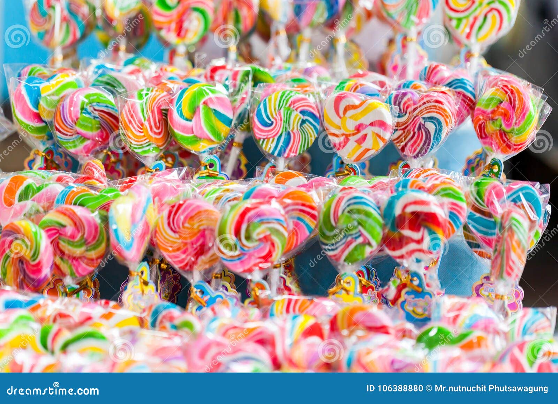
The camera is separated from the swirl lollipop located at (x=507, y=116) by 0.767 m.
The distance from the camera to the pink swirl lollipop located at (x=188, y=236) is 0.675 m.
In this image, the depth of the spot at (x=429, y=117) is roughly 0.778 m.
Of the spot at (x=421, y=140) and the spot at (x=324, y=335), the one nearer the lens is the spot at (x=324, y=335).
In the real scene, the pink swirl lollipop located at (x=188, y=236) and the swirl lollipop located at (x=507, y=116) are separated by 0.280 m, point to point.
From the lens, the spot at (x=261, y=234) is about 0.653 m away.
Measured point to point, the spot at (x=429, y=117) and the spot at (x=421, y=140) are 0.020 m apart.
